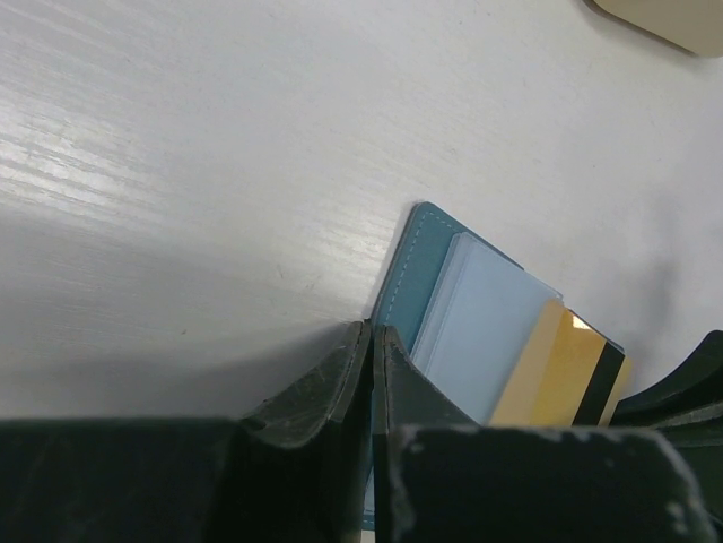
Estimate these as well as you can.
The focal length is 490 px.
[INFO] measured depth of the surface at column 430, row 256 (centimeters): 16.4
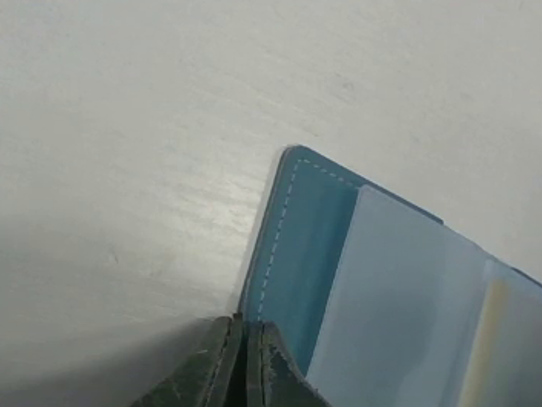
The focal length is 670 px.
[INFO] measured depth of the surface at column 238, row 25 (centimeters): 15.5
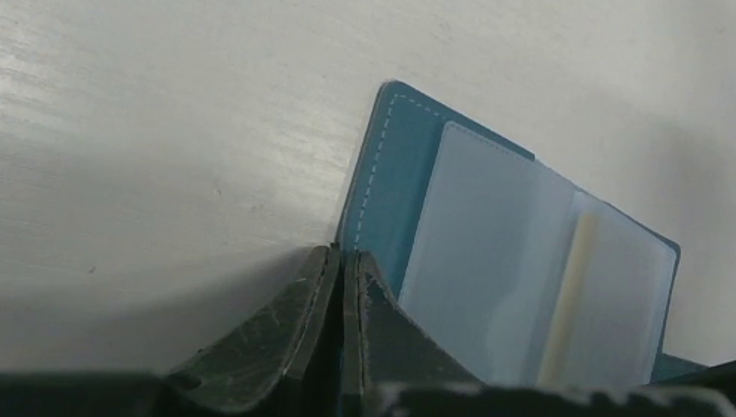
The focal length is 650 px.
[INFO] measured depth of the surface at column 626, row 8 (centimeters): 22.8
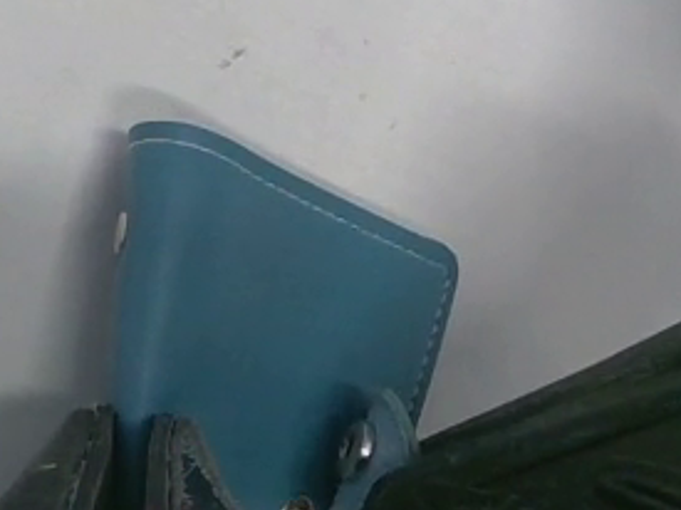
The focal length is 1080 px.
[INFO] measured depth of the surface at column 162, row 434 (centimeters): 12.9
